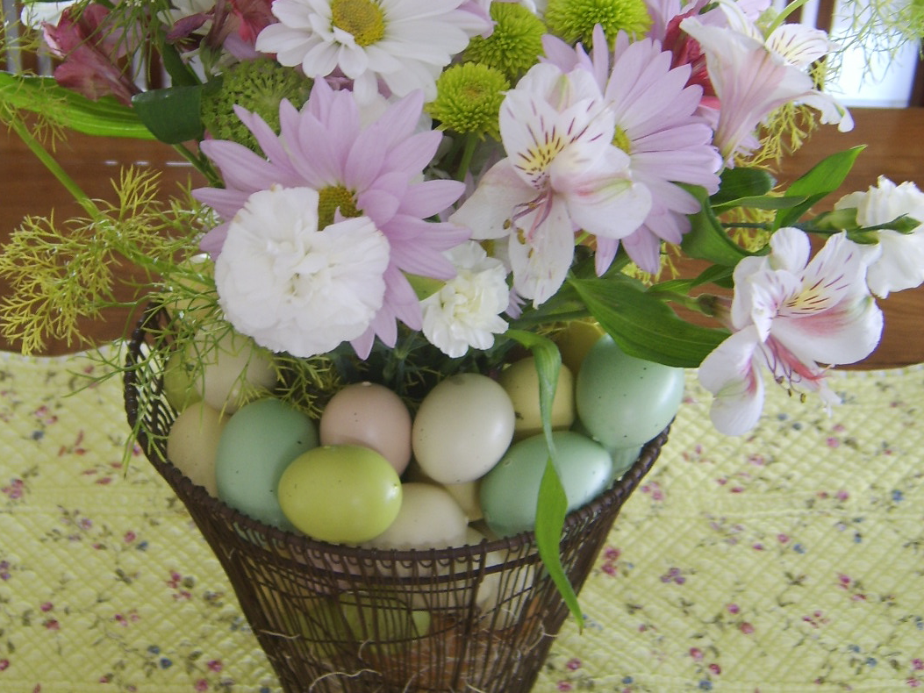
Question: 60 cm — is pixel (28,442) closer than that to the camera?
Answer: No

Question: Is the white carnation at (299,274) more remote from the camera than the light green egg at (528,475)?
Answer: No

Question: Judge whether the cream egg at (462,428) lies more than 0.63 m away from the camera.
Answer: Yes

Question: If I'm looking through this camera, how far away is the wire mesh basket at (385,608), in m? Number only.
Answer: 0.82

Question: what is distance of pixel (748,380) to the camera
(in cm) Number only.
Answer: 74

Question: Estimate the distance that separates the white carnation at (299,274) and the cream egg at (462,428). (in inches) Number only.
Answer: 6

